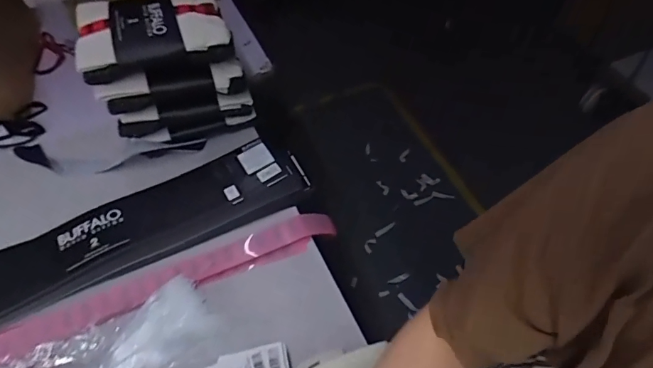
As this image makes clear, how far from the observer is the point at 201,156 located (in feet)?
3.061

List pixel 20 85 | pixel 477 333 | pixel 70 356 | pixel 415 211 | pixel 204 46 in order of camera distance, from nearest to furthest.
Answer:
1. pixel 477 333
2. pixel 70 356
3. pixel 204 46
4. pixel 20 85
5. pixel 415 211

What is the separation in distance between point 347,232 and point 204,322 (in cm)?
106.1

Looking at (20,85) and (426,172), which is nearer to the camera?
(20,85)

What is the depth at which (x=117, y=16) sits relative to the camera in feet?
2.751

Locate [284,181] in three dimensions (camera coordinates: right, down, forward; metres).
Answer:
(-0.079, -0.003, 0.819)

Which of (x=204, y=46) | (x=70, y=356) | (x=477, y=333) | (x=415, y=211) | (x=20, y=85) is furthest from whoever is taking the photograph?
(x=415, y=211)

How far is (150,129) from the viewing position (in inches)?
34.24

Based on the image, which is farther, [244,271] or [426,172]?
[426,172]

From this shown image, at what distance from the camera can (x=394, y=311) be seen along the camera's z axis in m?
1.522

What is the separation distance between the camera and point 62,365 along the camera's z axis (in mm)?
633

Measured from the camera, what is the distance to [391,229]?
1.727 meters

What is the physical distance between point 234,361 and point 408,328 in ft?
1.056

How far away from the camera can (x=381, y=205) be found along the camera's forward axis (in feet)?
5.868

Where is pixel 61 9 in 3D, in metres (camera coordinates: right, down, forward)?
(-0.811, -0.532, 1.382)

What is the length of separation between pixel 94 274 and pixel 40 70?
2.468 feet

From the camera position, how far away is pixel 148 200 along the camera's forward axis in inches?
32.13

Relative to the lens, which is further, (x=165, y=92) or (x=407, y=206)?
(x=407, y=206)

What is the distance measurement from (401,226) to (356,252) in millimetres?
235

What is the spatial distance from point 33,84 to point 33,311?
726 mm

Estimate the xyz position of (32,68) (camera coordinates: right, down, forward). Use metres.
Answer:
(-0.791, -0.308, 1.210)

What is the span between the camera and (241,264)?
0.739 m

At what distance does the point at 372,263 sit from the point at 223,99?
3.178ft
